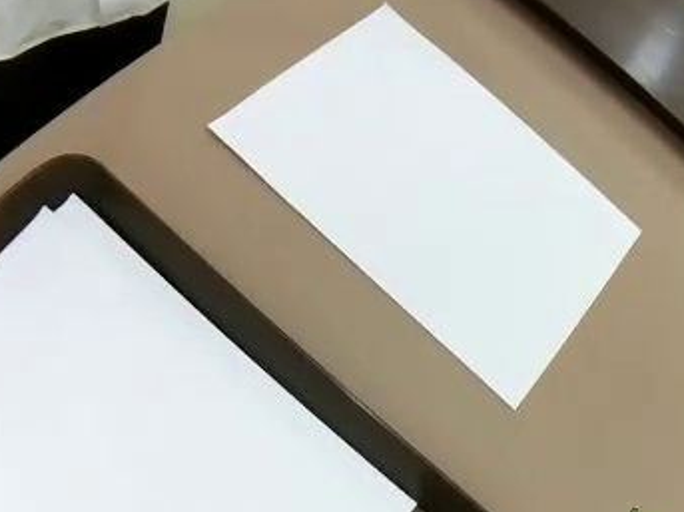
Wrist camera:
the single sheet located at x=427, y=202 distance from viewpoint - 53 centimetres
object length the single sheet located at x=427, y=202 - 30 centimetres
